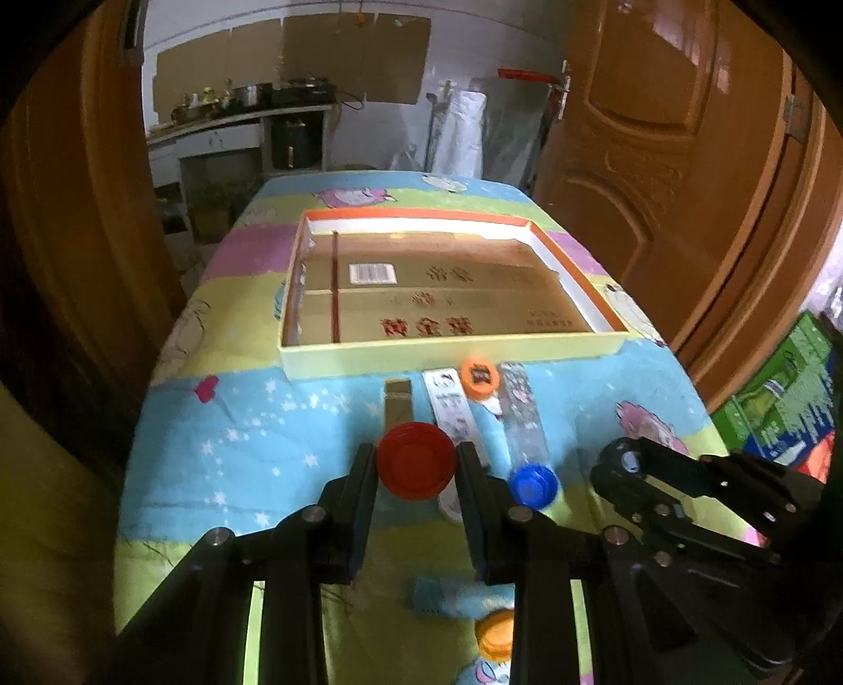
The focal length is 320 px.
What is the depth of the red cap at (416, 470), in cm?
12.2
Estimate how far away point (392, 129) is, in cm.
162.7
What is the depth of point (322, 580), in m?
0.065
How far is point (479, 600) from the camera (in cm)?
13.7
